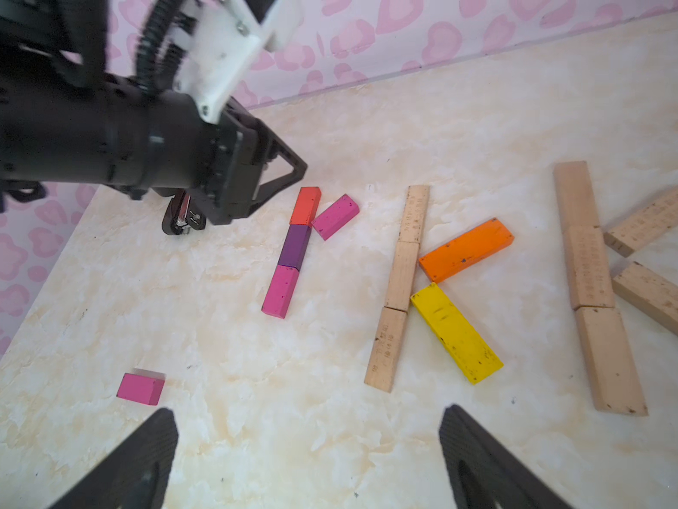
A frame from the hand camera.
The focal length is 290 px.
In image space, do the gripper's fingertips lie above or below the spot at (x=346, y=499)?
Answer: Above
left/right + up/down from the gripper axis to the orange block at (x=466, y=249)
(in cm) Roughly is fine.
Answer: Right by 17cm / down by 4cm
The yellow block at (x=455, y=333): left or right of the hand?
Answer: Right
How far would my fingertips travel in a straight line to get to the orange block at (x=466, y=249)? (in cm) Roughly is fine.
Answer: 28cm
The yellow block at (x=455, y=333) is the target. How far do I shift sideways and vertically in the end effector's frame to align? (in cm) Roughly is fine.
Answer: Right by 14cm / down by 9cm
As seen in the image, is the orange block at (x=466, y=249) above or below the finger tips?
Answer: Above
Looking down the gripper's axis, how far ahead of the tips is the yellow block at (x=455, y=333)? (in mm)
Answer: 154mm
